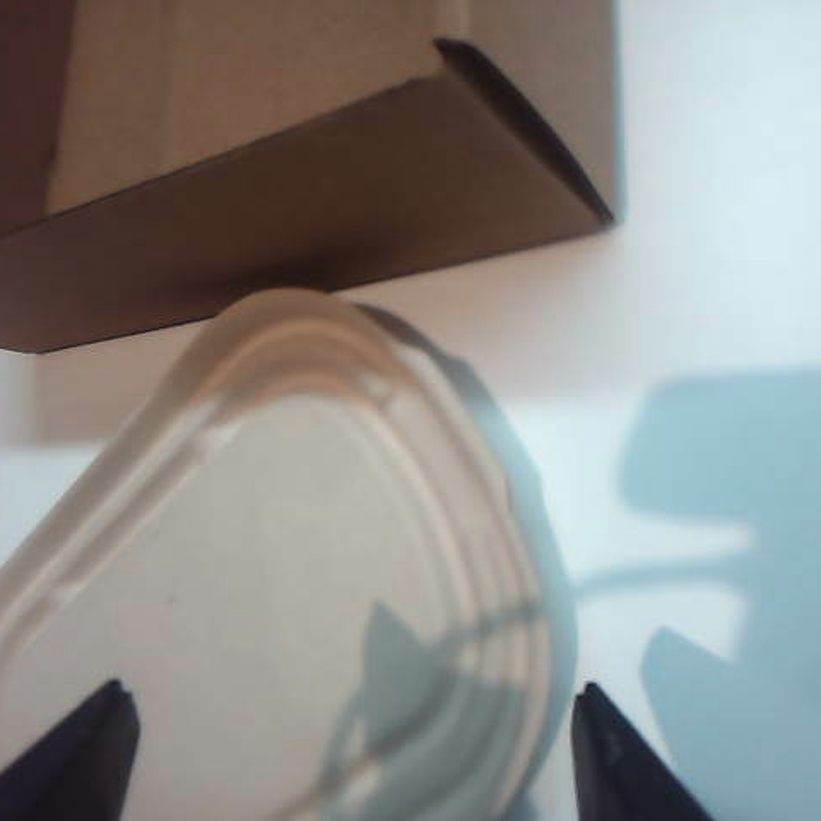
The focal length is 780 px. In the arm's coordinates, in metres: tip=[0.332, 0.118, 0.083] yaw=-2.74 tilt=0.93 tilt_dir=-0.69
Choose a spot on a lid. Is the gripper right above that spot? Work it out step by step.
Lid: at (284, 567)
Going straight down, the gripper lands at: (541, 678)
Error right in the picture ≈ -0.064 m
Error up in the picture ≈ 0.020 m
Picture right, in the arm's axes = (cos(yaw), sin(yaw)) = (cos(-2.74), sin(-2.74)) = (-0.920, -0.391)
Picture up, in the arm's axes = (-sin(yaw), cos(yaw)) = (0.391, -0.920)
Move = error right × picture right + error up × picture up = -0.064 × (-0.920, -0.391) + 0.020 × (0.391, -0.920) = (0.067, 0.007) m
Goal = tip + move = (0.332, 0.118) + (0.067, 0.007) = (0.399, 0.125) m
Length of the move = √(0.067² + 0.007²) = 0.067 m
Lined up (within 0.02 m)? 0.067 ≥ 0.02, so no
